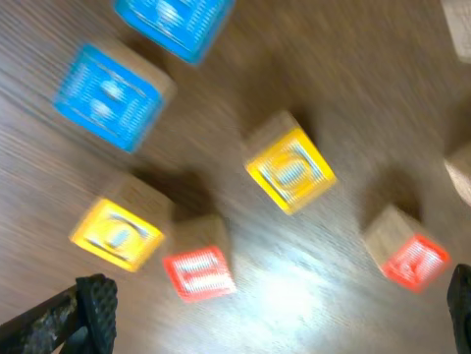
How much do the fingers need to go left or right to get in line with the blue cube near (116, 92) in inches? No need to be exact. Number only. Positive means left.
2
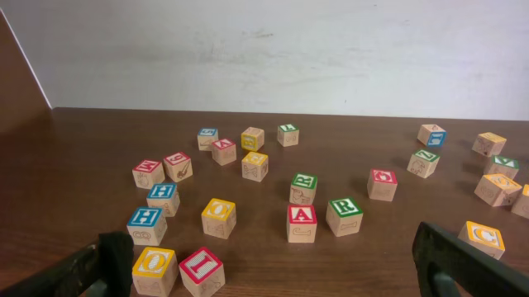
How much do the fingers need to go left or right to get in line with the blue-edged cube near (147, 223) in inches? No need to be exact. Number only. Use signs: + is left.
5
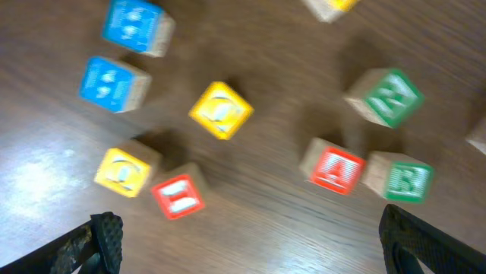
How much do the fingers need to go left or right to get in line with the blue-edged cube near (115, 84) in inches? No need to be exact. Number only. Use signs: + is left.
3
